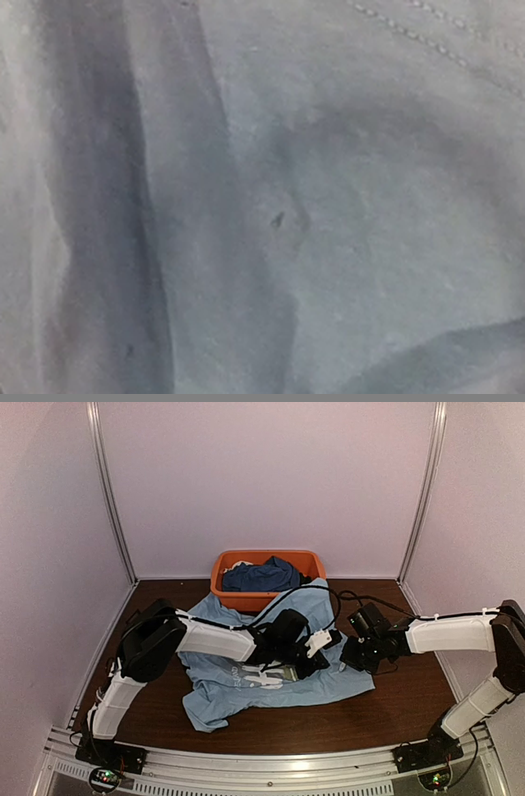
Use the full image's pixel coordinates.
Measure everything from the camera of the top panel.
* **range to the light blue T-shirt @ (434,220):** 116 mm
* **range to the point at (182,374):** 134 mm
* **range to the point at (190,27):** 147 mm
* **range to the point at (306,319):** 128 mm
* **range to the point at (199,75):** 144 mm
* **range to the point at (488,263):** 109 mm
